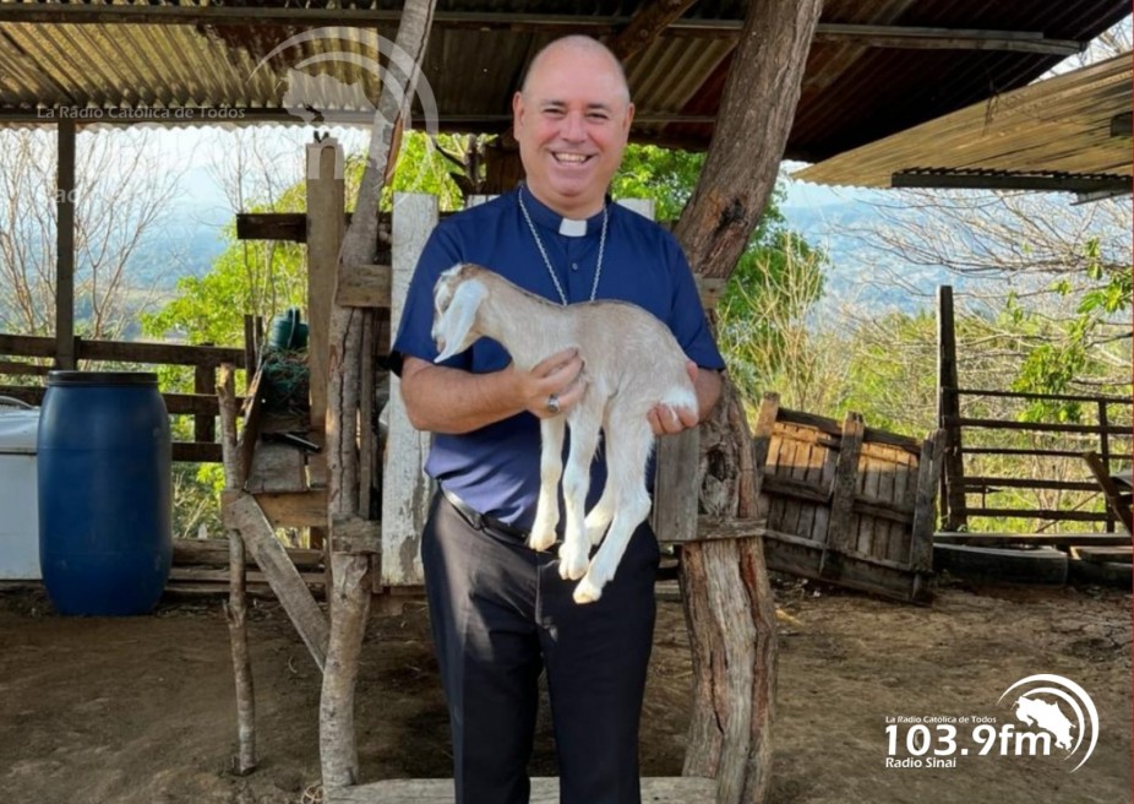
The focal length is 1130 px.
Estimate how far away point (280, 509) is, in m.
4.168
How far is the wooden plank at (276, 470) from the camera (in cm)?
424.2
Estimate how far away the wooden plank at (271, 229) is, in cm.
506.2
